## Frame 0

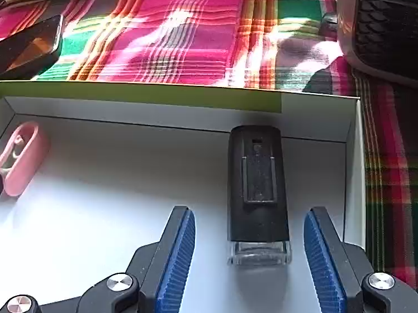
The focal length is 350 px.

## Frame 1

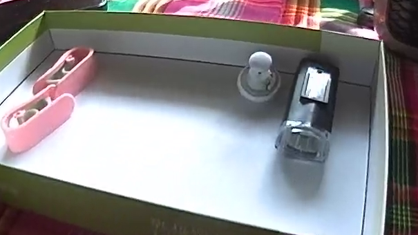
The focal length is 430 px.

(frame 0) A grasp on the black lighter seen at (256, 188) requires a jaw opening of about 2.5 centimetres.
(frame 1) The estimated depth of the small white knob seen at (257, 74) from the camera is 23.4 centimetres.
